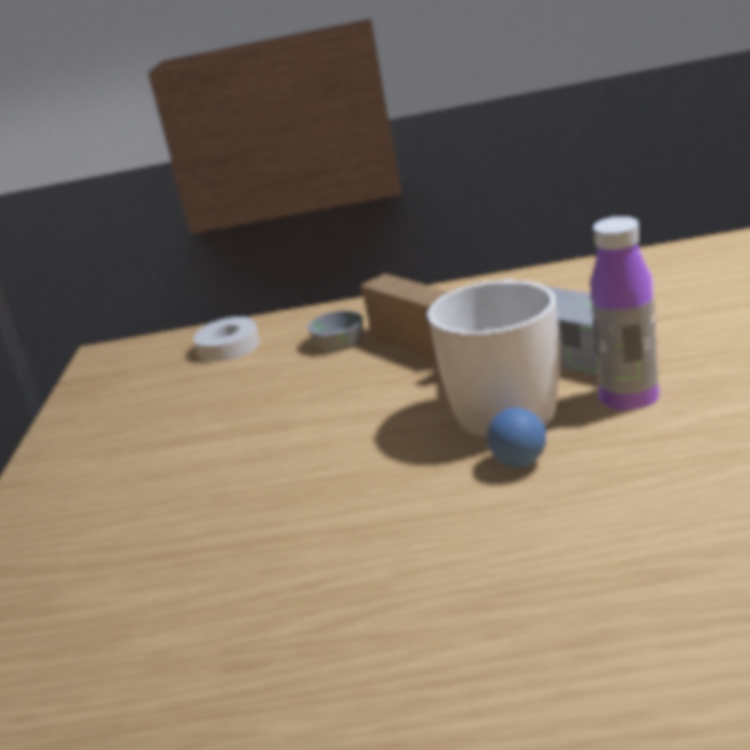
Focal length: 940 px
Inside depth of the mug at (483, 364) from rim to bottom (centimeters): 8.7
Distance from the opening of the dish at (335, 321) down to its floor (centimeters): 1.9
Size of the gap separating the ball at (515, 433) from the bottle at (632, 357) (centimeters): 7.7
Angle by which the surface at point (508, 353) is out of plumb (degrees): 1
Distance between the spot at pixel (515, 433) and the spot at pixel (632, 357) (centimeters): 11.8
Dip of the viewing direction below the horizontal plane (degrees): 27
